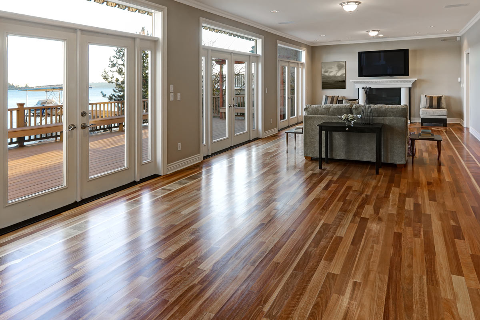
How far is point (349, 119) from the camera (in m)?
5.406
